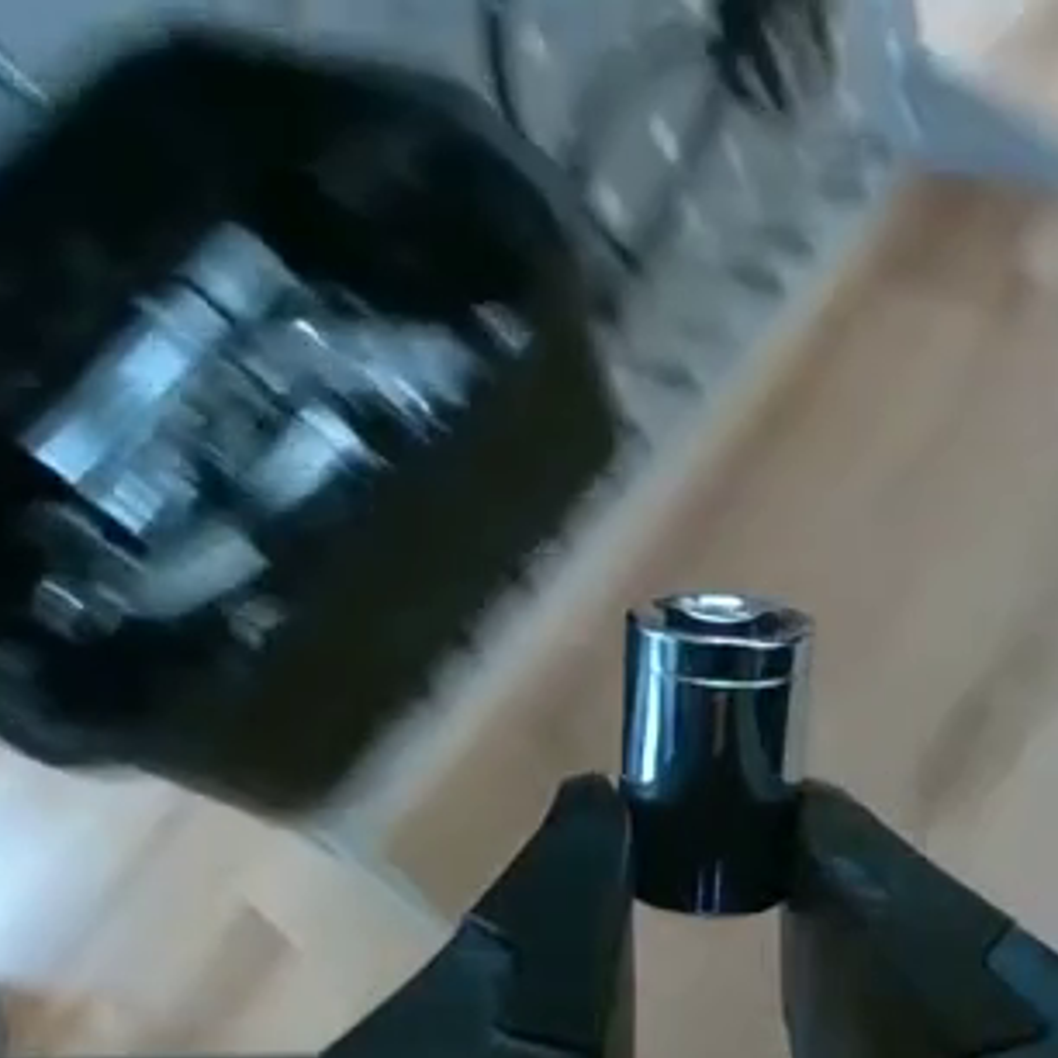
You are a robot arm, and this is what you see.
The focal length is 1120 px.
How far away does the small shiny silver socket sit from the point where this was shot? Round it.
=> approximately 4 inches
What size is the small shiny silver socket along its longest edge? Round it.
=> approximately 1 inch
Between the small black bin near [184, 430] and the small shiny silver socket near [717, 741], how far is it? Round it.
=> approximately 6 inches
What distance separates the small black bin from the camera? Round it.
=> approximately 8 inches
